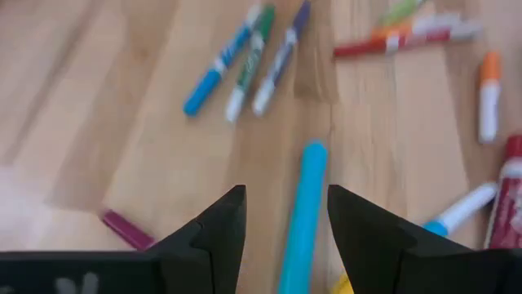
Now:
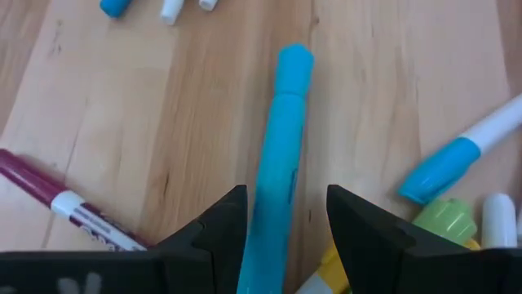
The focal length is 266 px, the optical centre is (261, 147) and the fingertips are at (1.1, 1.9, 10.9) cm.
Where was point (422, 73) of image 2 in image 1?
[410, 171]
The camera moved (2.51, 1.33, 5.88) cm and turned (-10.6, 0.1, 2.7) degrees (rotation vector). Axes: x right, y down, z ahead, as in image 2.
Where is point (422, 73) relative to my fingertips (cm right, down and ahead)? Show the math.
Match in image 1: (410, 171)
Lens distortion: small
With the camera's turn undone = (410, 171) rotated by (10.6, -0.1, -2.7) degrees = (410, 115)
Shift in y = 115 - 73 = 42 px
Pixels from centre = 115 - 147 = -32 px
Depth = (focal length * move down - pixels from centre * move ahead) / shift = (266 * 1.33 - (-32) * 5.88) / 42 = (353.78 - (-188.16)) / 42 = 541.94 / 42 = 12.9 cm
Right of the camera = (x - centre x) * depth / focal length = (422 - 261) * 12.9 / 266 = 7.8 cm
Down from the camera = (y - centre y) * depth / focal length = (73 - 147) * 12.9 / 266 = -3.6 cm
Offset = (right, down, depth) - fingertips = (7.8, -3.6, 12.9) - (1.1, 1.9, 10.9) = (6.7, -5.5, 2.0) cm
Between the fingers? no
